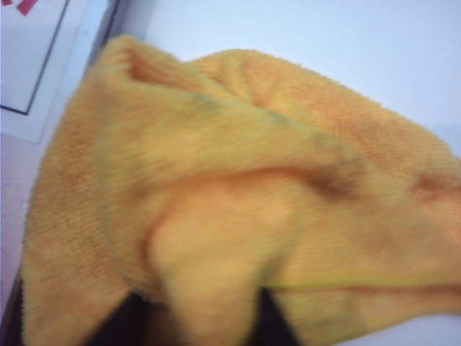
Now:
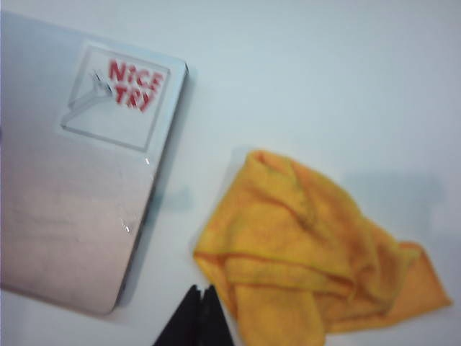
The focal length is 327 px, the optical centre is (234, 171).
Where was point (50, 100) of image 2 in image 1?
out of view
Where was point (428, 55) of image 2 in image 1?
out of view
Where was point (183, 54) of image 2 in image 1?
out of view
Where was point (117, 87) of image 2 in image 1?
out of view
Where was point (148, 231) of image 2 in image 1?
hidden
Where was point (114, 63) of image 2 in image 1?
out of view
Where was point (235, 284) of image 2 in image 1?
out of view
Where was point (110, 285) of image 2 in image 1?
out of view
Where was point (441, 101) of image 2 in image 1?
out of view
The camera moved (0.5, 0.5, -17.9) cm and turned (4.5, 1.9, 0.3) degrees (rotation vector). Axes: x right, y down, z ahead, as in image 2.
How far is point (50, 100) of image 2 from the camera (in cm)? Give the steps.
Same point in image 1: out of view, so can't triangulate
Estimated depth ≈ 29.6 cm
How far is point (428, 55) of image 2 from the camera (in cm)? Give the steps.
Same point in image 1: out of view, so can't triangulate
Estimated depth ≈ 32.4 cm
